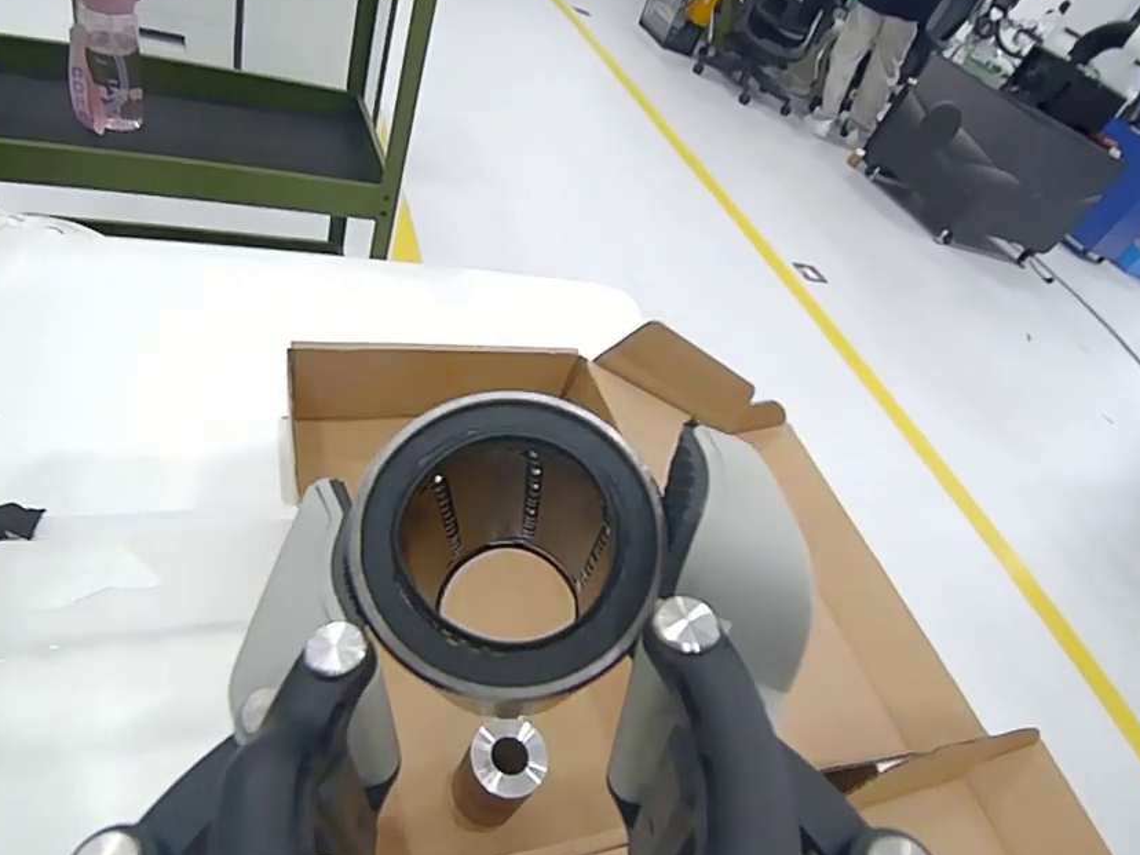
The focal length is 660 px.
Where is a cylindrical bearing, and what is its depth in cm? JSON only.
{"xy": [504, 763], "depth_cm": 31.7}
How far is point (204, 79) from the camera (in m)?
1.051
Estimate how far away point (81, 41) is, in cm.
86.9
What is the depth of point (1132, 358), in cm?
268.4
